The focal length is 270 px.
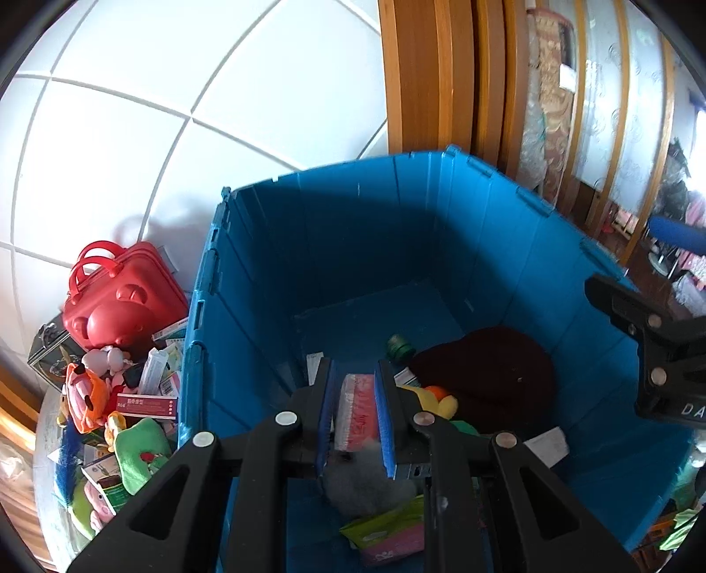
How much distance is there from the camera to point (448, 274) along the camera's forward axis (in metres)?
0.51

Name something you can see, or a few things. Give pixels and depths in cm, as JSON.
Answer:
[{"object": "red toy case", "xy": [119, 299], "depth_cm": 38.4}, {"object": "grey plush", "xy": [366, 481], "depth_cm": 25.6}, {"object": "tiled wall", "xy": [177, 110], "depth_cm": 35.6}, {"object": "big blue crate", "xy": [353, 247], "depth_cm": 49.7}]

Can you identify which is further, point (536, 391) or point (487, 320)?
point (487, 320)

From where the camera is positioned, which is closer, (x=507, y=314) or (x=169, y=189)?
(x=507, y=314)

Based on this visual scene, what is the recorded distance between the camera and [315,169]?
15.32 inches

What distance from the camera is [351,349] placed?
496mm

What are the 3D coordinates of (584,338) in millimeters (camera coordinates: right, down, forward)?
(267, 46, 225)

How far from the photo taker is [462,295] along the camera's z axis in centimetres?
48.0

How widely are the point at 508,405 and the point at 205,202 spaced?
0.68m

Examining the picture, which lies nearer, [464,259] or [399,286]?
[464,259]

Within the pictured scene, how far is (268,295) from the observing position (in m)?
0.40

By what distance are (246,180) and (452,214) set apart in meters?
0.45

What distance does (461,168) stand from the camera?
385mm

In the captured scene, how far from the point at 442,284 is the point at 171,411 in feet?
1.88

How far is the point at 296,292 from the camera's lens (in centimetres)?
52.9

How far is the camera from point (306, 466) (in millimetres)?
64

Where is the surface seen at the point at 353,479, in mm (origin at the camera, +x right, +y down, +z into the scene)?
(0, 208, 263)

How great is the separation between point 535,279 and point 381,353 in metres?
0.29
